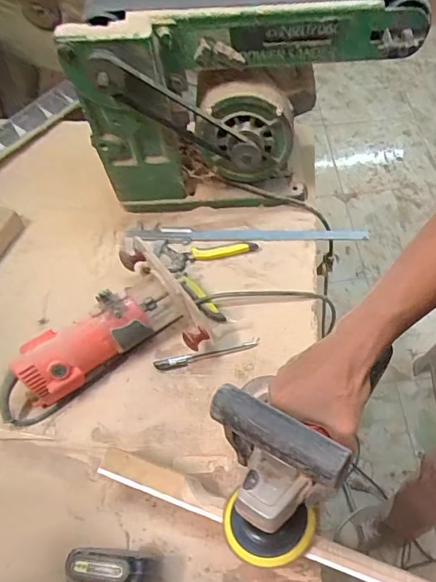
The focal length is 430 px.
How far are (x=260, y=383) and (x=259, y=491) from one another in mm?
211

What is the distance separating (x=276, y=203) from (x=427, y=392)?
2.778ft

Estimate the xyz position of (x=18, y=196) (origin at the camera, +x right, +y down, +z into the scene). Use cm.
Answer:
(-31.7, -14.2, 79.8)

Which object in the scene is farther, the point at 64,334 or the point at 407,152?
the point at 407,152

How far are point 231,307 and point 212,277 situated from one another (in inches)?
2.63

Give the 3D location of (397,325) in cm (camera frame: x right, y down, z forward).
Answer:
(16.3, 3.2, 36.9)

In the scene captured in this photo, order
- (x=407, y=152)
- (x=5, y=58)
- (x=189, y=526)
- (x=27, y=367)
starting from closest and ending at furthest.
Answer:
1. (x=189, y=526)
2. (x=27, y=367)
3. (x=5, y=58)
4. (x=407, y=152)

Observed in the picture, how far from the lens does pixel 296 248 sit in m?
0.690

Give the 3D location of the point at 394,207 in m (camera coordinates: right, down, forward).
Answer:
(0.654, -0.295, 1.568)

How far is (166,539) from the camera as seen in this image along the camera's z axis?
0.475 m

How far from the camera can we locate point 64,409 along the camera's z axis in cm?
58.4

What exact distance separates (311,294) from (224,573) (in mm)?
388

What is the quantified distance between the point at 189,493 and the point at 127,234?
432mm

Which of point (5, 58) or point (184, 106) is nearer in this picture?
point (184, 106)

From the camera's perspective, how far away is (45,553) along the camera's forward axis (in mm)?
489

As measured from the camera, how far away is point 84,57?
0.555 m

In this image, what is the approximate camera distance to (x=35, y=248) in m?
0.754

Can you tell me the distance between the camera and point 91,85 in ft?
1.923

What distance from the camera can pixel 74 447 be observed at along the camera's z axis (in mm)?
557

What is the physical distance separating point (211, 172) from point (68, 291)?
284 mm

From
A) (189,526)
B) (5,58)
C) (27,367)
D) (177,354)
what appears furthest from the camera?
(5,58)

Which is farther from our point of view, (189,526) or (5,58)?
(5,58)

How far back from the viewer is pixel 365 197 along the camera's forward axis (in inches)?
64.03
